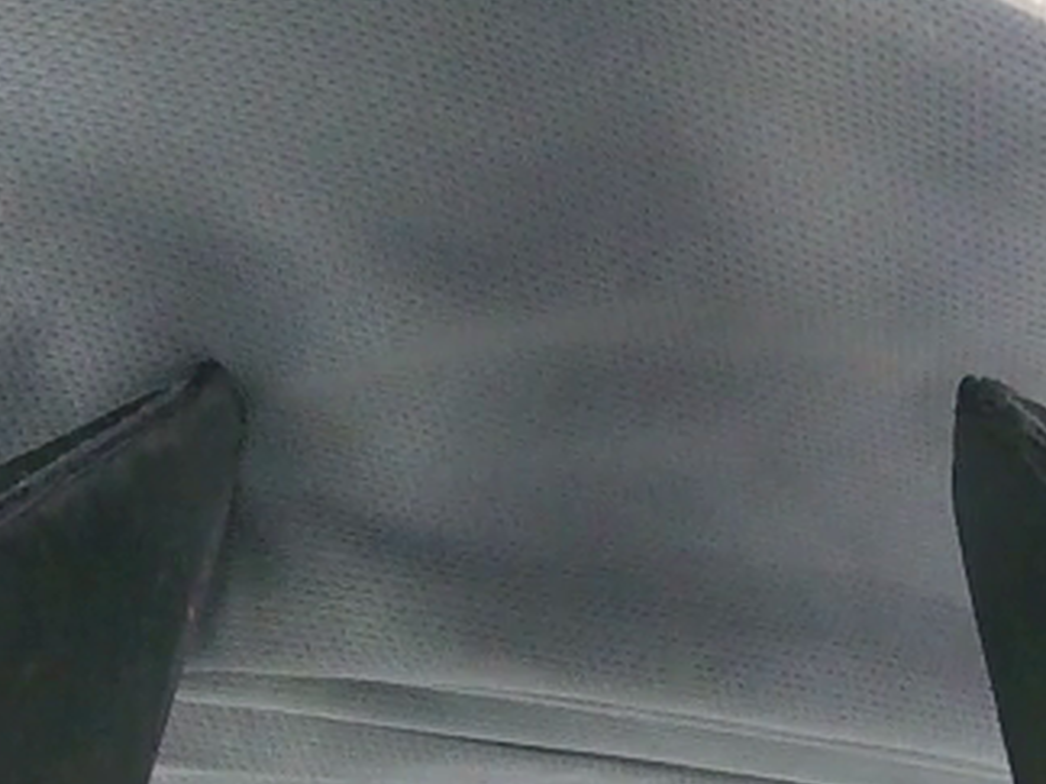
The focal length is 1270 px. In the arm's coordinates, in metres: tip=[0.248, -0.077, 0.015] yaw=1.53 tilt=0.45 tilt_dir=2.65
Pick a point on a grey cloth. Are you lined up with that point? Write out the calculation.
Grey cloth: pixel (156, 17)
Where the gripper would land: (576, 372)
Offset right in the image ≈ -0.042 m
Offset up in the image ≈ 0.046 m
Image right, in the arm's axes = (cos(yaw), sin(yaw)) = (cos(1.53), sin(1.53)) = (0.041, 0.999)
Image up, in the arm's axes = (-sin(yaw), cos(yaw)) = (-0.999, 0.041)
Move = offset right * image right + offset up * image up = -0.042 * (0.041, 0.999) + 0.046 * (-0.999, 0.041) = (-0.048, -0.040) m
Goal = tip + move = (0.248, -0.077) + (-0.048, -0.040) = (0.200, -0.117) m
Distance to move = sqrt((-0.048)^2 + (-0.040)^2) = 0.062 m
Lined up (within 0.02 m)? 0.062 >= 0.02, so no
